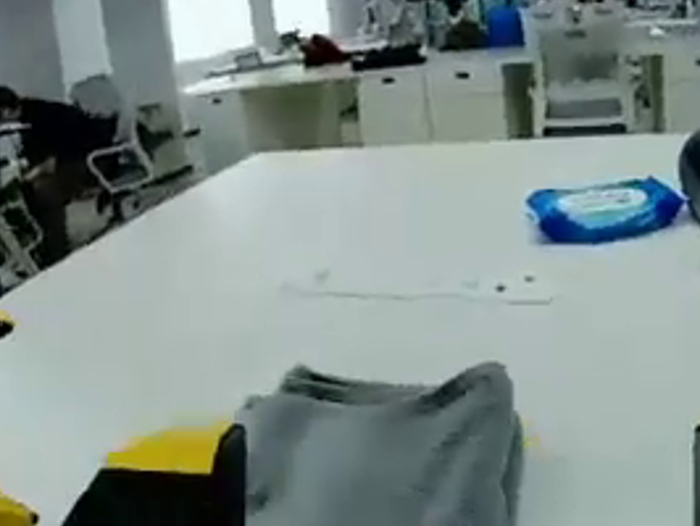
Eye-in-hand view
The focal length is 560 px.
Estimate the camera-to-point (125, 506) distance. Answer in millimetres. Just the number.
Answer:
84
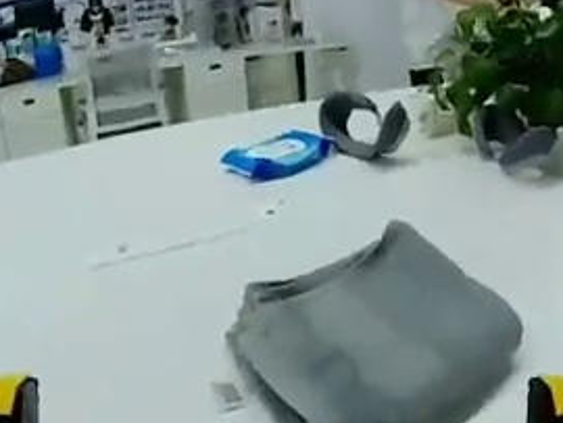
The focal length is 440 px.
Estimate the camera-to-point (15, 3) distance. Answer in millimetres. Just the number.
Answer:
4869
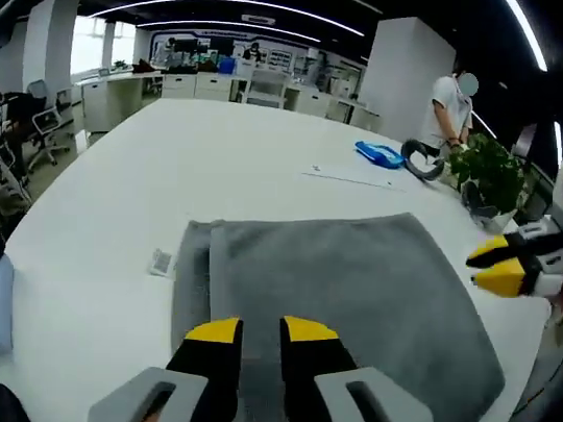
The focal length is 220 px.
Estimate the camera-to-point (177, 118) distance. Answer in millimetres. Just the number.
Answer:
544
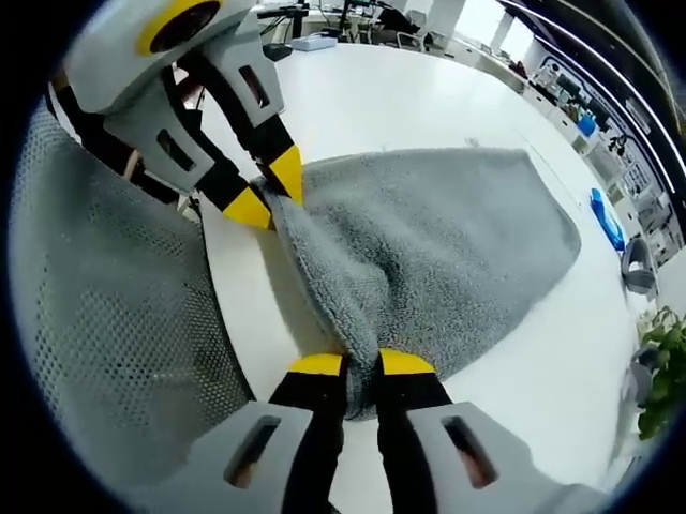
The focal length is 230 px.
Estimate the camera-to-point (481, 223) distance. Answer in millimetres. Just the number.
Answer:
173
